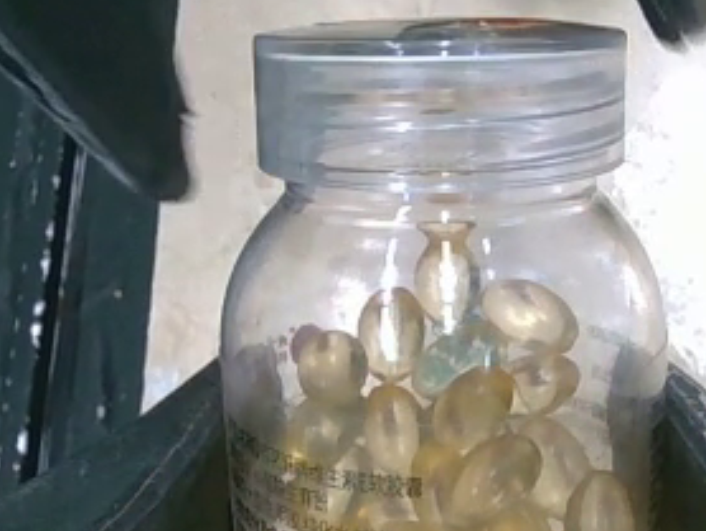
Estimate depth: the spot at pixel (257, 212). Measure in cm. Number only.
38.2
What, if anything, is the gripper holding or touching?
The gripper appears to be holding a clear jar of softgel capsules.
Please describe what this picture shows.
The picture shows a transparent jar with a clear lid, containing many translucent yellowish capsules and bearing printed text, with dark gripper parts around the edges and a pale surface behind.
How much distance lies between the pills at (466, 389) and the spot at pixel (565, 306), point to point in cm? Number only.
1.3
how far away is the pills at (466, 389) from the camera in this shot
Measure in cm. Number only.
9.5
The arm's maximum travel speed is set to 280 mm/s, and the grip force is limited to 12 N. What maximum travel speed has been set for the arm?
280 mm/s
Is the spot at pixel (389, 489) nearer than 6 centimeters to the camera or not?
nope
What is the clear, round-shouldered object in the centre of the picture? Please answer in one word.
Jar
